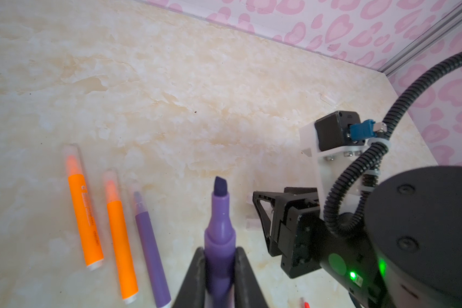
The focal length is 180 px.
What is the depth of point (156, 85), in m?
0.31
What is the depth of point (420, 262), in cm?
6.9
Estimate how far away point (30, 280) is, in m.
0.17
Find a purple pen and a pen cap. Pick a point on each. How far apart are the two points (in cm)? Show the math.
Purple pen: pixel (219, 235), depth: about 8.0 cm
Pen cap: pixel (110, 176), depth: about 22.9 cm
Gap in the image plane: about 13.7 cm
Depth gap = 22.9 - 8.0 = 14.9 cm
Distance = sqrt(gap in the image plane^2 + depth gap^2) = sqrt(13.7^2 + 14.9^2) = 20.2 cm
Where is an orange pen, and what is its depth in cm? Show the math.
Location: (93, 256)
Edges: (69, 145), (96, 268)
Size in the image = sqrt((96 - 69)^2 + (268 - 145)^2) = 126 px
True size: about 14.0 cm
Depth = focal length * true size / size in the image = 180 * 14.0 / 126 = 20.0 cm
